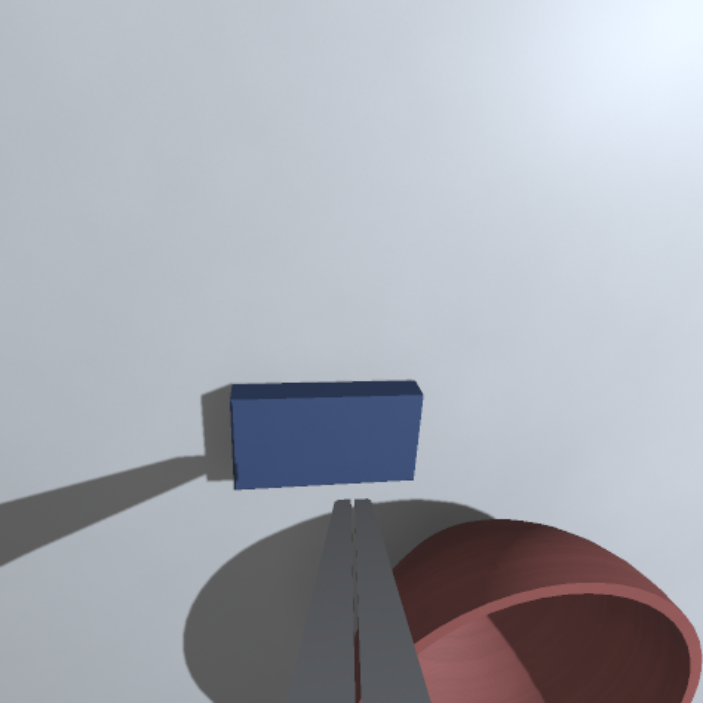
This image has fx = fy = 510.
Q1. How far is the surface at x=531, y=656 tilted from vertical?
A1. ~36 deg.

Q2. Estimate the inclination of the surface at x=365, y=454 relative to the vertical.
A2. ~90 deg.

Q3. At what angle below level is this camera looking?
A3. ~65 deg.

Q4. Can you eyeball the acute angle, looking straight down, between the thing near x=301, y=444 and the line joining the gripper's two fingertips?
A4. ~4 deg.

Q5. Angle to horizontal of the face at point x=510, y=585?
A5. ~87 deg.

